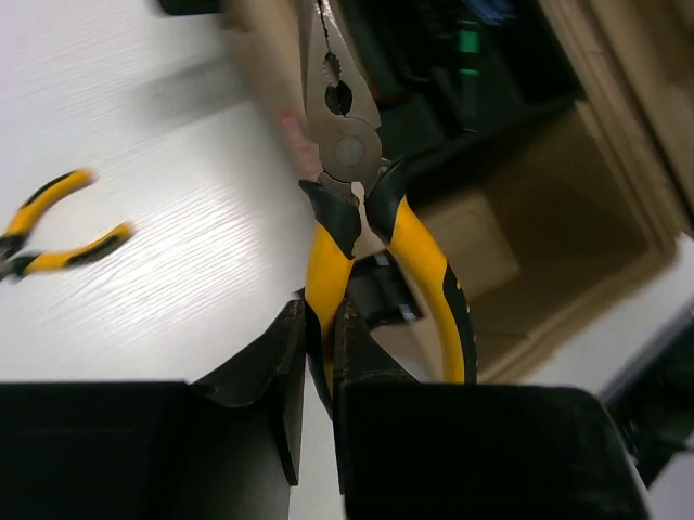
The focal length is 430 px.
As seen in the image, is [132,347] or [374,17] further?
[132,347]

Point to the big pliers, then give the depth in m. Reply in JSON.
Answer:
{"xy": [349, 141], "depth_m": 0.122}

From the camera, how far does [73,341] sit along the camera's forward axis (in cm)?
35.5

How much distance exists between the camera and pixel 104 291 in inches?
14.47

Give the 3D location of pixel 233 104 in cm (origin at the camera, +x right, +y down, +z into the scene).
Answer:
(-10.6, -16.1, 42.6)

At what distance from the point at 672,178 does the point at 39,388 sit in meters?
0.427

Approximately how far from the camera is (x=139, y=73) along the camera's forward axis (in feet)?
1.323

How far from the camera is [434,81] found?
0.330m

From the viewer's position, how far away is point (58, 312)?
0.355 m

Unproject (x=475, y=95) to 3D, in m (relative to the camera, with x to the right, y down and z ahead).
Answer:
(0.111, -0.137, 0.345)

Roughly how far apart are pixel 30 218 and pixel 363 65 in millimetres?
303

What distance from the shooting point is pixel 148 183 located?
0.391 metres

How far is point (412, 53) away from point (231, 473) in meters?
0.336

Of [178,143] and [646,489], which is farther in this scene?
[646,489]

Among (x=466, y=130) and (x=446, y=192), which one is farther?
(x=446, y=192)

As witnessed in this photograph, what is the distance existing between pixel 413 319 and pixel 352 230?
152 millimetres

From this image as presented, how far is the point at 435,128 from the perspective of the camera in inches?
13.52

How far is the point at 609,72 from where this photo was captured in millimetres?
338
